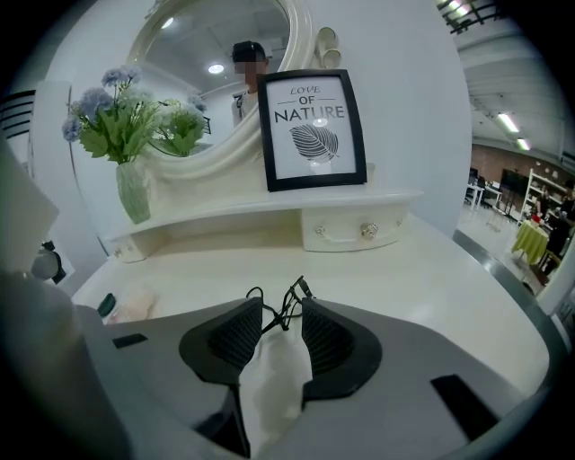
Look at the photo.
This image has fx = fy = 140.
* **distance the eyelash curler @ column 292, row 294 to the spot at column 402, row 285 (centimeters):** 13.2
* **viewer distance to the spot at column 402, row 285 (centimeters):** 12.6
* **distance from camera to the eyelash curler @ column 292, row 294 (centimeters):** 14.2
* **lens-to-spot at column 307, row 178 distance (centimeters):** 19.4
